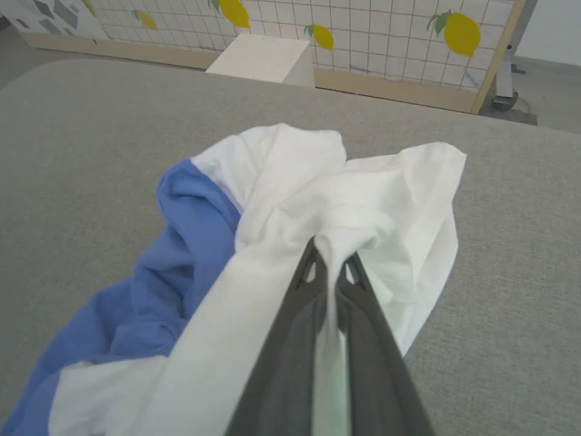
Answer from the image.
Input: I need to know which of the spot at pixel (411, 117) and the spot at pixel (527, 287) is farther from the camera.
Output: spot at pixel (411, 117)
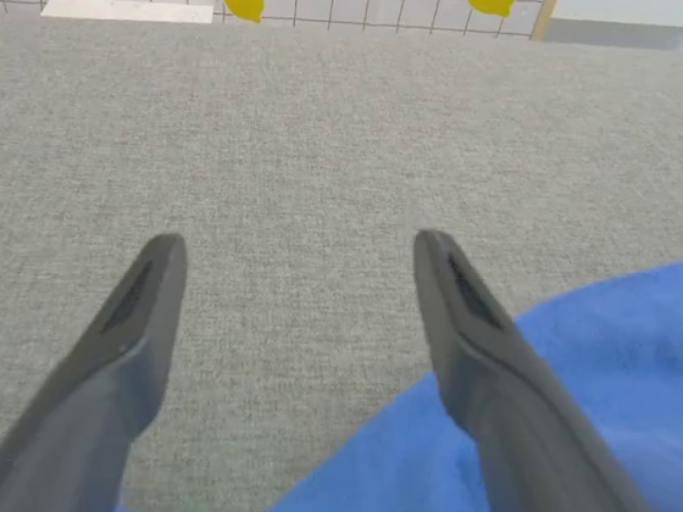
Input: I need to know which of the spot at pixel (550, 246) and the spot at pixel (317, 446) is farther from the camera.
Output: spot at pixel (550, 246)
